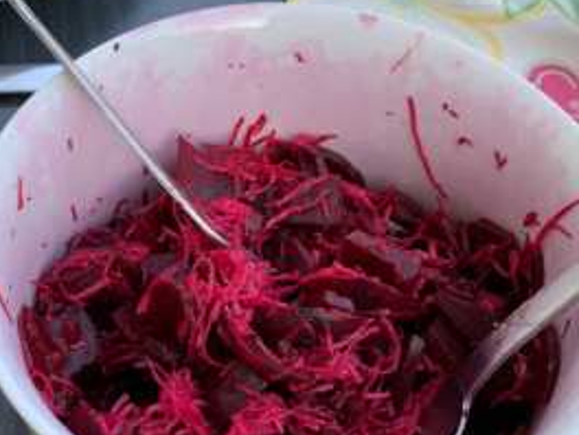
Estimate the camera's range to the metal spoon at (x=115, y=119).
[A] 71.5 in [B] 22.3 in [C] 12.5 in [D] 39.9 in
B
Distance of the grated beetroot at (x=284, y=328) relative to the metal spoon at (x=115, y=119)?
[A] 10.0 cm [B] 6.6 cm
A
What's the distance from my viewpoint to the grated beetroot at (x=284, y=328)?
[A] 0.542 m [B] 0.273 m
A
